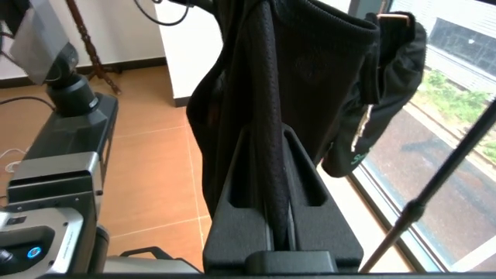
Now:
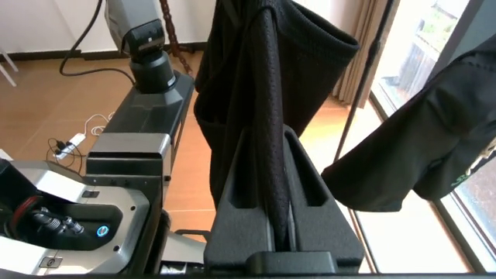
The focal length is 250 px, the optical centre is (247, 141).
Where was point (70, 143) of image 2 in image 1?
out of view
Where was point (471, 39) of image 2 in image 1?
hidden
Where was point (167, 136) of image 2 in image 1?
[94, 153]
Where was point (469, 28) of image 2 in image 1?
hidden
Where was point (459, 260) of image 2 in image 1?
[376, 225]
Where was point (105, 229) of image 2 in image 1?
[37, 249]
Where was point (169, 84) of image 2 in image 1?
[91, 105]
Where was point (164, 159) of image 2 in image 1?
[94, 175]
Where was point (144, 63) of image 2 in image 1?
[63, 87]
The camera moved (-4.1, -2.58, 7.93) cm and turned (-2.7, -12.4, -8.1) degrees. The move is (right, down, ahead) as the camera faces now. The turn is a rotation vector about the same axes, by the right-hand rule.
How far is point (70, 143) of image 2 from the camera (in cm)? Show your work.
In image 1: out of view, so can't triangulate
Depth by eye ≈ 165.9 cm
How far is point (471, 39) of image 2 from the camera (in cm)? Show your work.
In image 1: hidden, so can't triangulate
Depth by eye ≈ 101.7 cm
